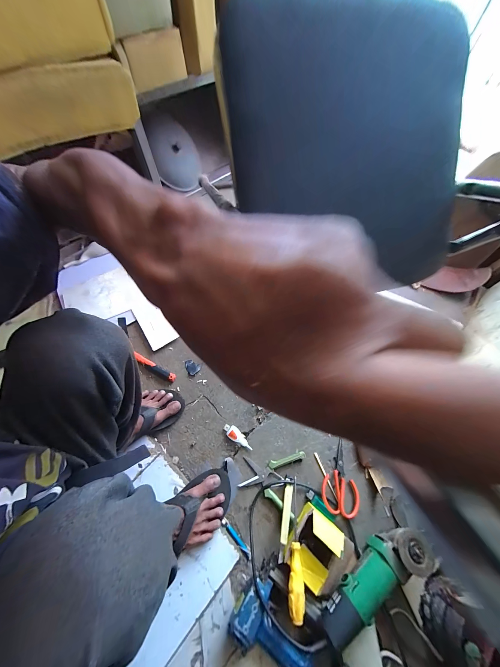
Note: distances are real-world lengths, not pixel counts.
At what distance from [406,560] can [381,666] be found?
18.3 cm

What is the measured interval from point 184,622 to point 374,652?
0.376 m

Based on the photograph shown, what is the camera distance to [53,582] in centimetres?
13.3

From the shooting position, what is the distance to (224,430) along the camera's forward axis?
587 millimetres

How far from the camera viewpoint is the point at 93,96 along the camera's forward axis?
46.9cm

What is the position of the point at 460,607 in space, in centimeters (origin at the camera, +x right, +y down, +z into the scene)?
(40.0, 52.1, 40.0)

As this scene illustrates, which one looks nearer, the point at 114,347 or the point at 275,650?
the point at 114,347

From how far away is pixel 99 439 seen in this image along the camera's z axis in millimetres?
313

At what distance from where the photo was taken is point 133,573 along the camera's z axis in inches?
6.06

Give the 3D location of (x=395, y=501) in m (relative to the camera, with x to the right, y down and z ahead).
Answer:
(0.360, 0.416, 0.521)

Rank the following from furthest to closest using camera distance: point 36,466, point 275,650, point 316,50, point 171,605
point 171,605 > point 275,650 > point 316,50 > point 36,466

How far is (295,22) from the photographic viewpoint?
0.242 m

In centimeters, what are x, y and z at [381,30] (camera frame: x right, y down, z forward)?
(17.9, -41.3, 28.7)

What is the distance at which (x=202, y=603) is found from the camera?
438 mm

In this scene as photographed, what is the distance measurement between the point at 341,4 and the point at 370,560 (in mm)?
904

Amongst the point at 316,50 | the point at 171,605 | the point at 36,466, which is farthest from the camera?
the point at 171,605

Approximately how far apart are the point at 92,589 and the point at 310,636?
544 millimetres

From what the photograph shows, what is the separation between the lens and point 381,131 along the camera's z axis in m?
0.410

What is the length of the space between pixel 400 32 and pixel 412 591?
39.49 inches

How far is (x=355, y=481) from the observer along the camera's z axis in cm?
54.0

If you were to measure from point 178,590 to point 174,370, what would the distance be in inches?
19.05

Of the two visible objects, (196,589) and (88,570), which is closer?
(88,570)

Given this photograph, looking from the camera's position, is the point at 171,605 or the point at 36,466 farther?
the point at 171,605
